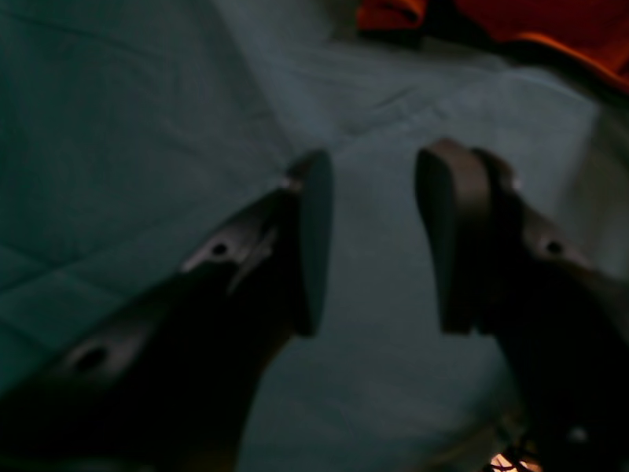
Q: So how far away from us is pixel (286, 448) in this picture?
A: Approximately 20.4 centimetres.
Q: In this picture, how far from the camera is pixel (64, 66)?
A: Somewhere near 29.7 centimetres.
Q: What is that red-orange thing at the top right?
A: It looks like a piece of fabric
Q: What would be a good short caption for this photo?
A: A dark two-fingered gripper reaches over a creased sheet, with something red-orange near the top right.
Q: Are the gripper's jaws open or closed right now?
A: Open
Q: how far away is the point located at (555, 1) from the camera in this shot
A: Maybe 23.5 centimetres.
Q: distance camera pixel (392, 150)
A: Maybe 24.6 centimetres.
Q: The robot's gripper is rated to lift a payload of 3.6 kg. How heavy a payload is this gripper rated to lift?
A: 3.6 kg
